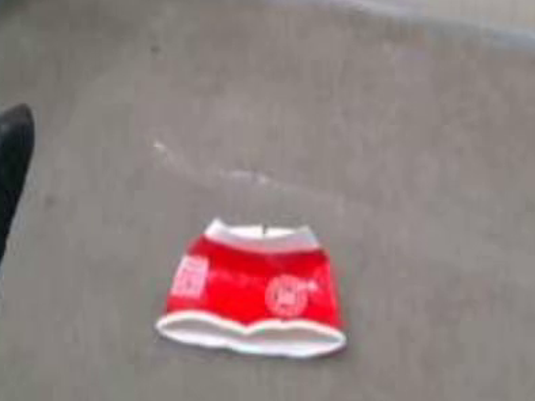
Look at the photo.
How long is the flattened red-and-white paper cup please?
Roughly 15.6 centimeters

